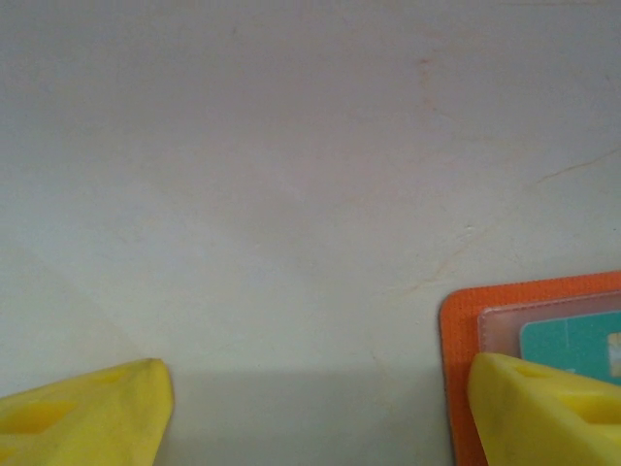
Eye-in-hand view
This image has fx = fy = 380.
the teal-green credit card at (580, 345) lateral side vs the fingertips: right
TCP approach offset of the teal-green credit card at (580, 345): 0.008 m
